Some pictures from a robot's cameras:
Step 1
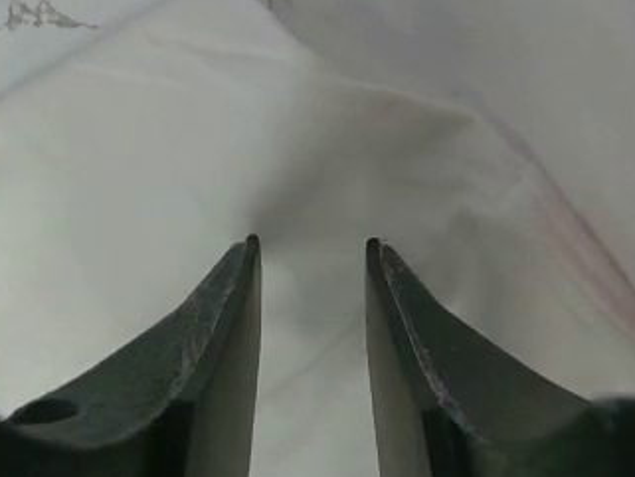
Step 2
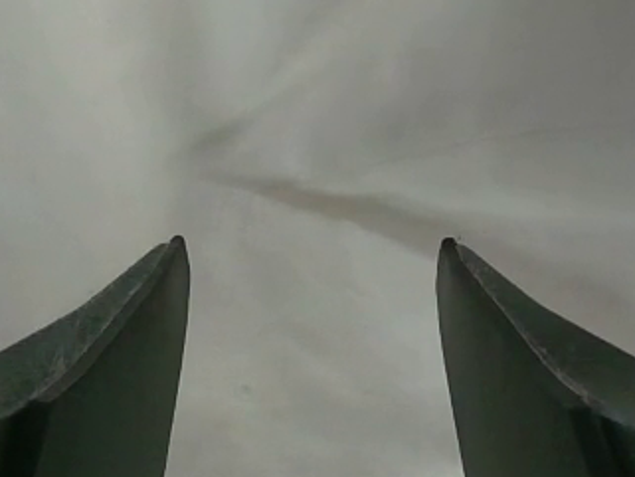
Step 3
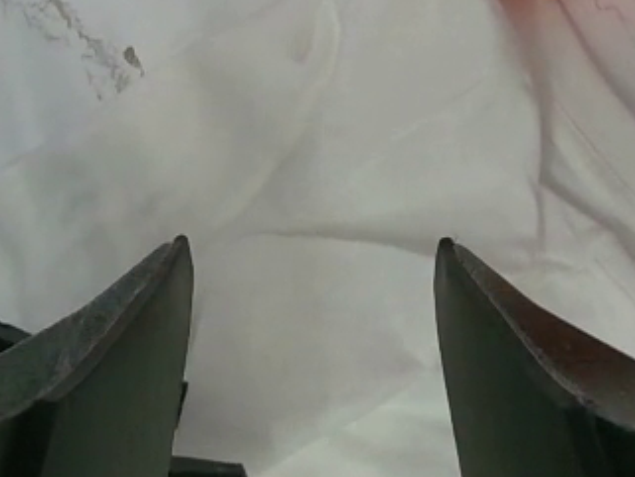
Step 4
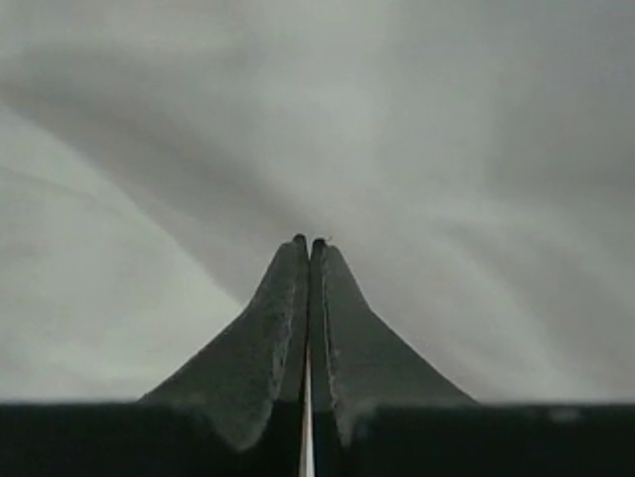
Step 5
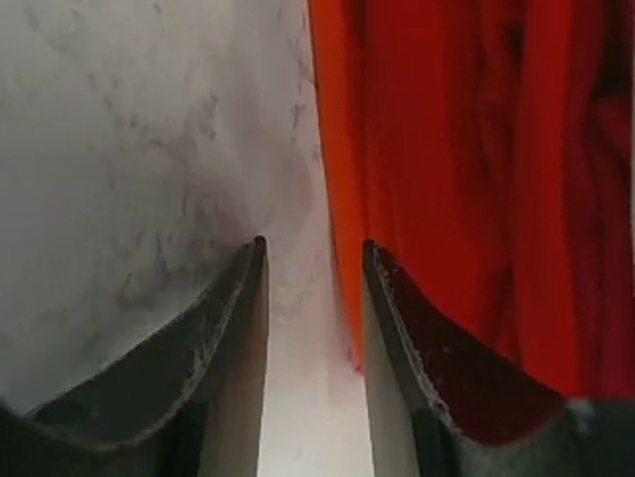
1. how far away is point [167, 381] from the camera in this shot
about 8.6 centimeters
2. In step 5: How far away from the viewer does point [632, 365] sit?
about 14.1 centimeters
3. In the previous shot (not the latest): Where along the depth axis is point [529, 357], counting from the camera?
about 20.5 centimeters
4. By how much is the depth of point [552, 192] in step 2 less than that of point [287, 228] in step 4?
6.0 centimeters
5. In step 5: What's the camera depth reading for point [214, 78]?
about 13.4 centimeters
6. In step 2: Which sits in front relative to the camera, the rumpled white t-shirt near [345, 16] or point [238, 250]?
the rumpled white t-shirt near [345, 16]
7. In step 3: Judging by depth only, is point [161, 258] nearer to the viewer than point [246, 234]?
yes
